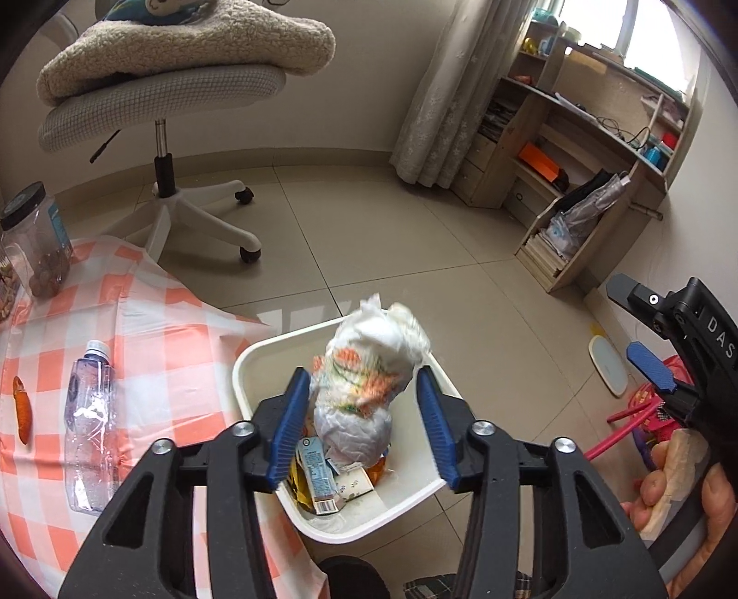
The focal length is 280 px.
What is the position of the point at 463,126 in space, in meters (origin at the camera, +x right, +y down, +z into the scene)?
(0.441, -0.792, 1.020)

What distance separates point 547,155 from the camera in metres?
1.092

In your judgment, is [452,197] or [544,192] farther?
[452,197]

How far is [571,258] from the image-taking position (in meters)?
0.907

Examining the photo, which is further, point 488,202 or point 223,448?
point 488,202

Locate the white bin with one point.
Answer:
(240, 368)

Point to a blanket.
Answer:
[187, 48]

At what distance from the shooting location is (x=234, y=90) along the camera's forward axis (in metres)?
0.313

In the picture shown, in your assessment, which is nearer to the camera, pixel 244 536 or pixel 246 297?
pixel 244 536

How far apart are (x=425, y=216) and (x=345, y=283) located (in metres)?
0.559

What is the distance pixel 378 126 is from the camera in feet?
3.854

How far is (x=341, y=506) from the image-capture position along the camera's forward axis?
339 mm

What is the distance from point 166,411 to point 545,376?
90.8cm

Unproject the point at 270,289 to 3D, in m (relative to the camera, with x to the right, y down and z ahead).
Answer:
(-0.230, -0.039, 0.682)

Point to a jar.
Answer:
[37,239]

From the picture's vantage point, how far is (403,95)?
1.073 meters

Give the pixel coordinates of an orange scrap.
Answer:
[22,409]

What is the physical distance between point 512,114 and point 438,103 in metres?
0.409

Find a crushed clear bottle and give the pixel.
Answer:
(89, 429)

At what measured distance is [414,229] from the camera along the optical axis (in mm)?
1027

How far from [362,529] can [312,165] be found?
1331 mm

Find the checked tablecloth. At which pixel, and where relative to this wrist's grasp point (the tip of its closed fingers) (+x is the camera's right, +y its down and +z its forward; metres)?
(152, 332), offset (-0.243, -0.003, 0.132)

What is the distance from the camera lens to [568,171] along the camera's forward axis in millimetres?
1010
